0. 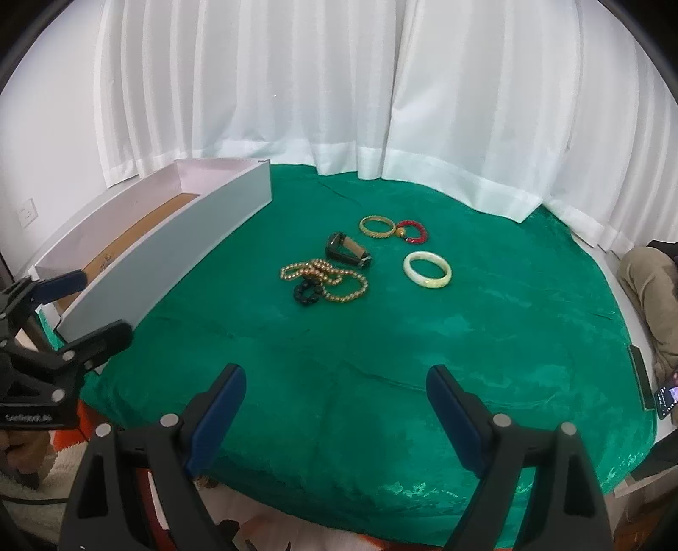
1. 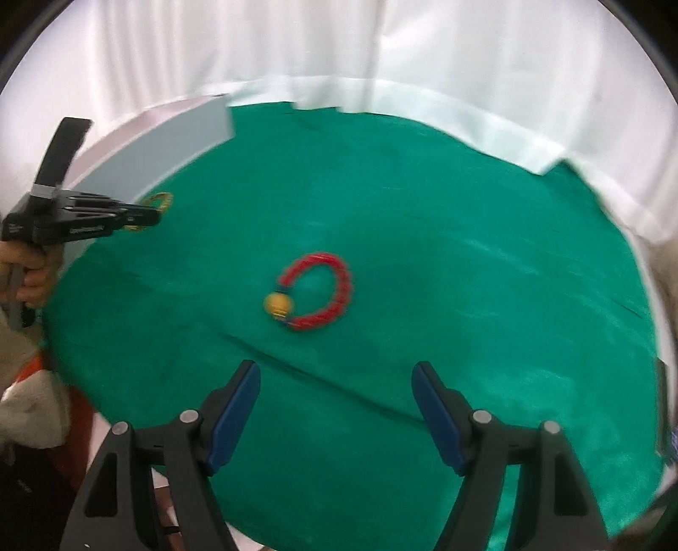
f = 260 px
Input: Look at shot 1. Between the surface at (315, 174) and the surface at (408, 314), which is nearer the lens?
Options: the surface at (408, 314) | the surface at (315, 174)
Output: the surface at (408, 314)
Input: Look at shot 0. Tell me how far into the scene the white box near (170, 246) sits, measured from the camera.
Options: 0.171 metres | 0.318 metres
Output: 0.318 metres
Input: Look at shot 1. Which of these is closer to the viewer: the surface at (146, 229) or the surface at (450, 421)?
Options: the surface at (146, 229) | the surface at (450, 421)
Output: the surface at (450, 421)
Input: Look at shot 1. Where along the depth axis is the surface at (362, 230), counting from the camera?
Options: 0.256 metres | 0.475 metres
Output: 0.256 metres
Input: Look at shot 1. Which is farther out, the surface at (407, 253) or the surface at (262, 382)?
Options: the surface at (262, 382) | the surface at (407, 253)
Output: the surface at (407, 253)
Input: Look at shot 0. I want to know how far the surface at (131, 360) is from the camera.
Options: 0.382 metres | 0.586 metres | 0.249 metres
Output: 0.249 metres
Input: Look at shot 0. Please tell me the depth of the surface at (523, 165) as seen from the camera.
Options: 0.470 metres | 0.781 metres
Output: 0.470 metres
